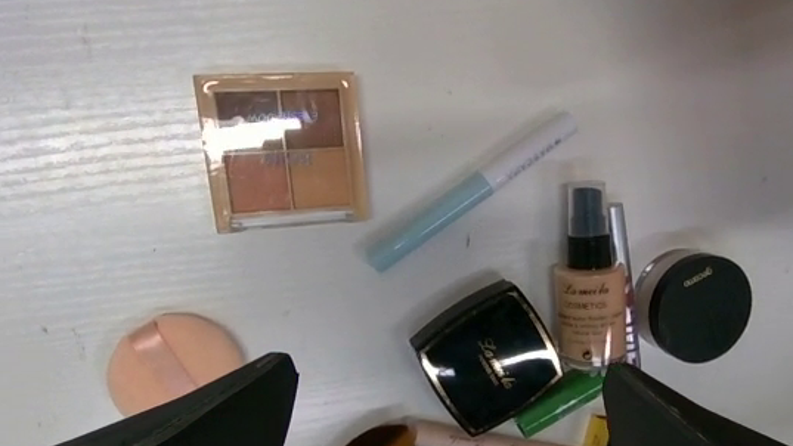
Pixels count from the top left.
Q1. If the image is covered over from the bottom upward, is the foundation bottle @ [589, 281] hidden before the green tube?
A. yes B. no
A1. B

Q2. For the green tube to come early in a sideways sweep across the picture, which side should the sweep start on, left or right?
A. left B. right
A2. B

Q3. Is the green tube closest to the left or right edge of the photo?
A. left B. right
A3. B

